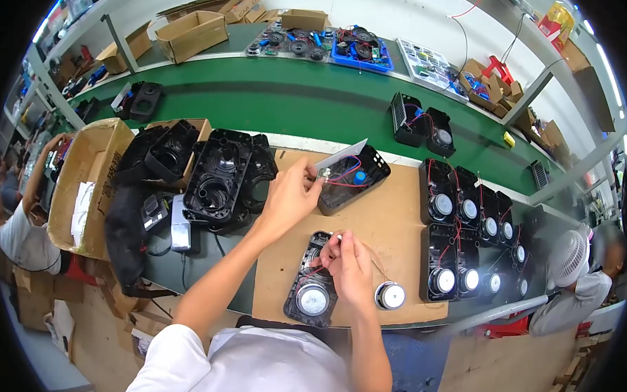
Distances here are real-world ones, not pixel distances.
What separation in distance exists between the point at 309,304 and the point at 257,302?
114 mm

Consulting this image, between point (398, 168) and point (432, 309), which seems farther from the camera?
point (398, 168)

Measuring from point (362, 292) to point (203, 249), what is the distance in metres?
0.358

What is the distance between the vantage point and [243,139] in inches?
16.52

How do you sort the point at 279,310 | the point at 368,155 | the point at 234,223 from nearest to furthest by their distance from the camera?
the point at 279,310 → the point at 234,223 → the point at 368,155

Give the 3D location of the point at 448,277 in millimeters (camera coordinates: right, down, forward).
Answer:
(295, 177, 373)

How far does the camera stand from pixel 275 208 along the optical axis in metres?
0.304

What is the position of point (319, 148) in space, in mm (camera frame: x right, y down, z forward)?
(15, -123, 539)

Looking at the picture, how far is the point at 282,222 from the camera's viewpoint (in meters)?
0.300

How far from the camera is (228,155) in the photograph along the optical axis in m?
0.407

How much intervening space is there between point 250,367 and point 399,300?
11.95 inches

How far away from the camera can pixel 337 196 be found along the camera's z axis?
0.483 m

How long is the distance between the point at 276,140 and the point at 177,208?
0.977ft

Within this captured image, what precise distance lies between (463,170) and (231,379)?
720 millimetres

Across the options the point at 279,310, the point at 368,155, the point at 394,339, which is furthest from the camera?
the point at 394,339

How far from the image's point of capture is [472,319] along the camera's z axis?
1.079ft

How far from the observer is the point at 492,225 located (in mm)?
439

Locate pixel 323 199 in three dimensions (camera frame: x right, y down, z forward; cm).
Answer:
(2.2, 0.8, 46.7)

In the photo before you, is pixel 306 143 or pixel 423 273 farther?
pixel 306 143

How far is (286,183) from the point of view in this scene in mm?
314

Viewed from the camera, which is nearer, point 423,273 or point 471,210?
point 423,273

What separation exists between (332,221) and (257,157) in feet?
0.772

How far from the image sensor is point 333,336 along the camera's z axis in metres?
0.462
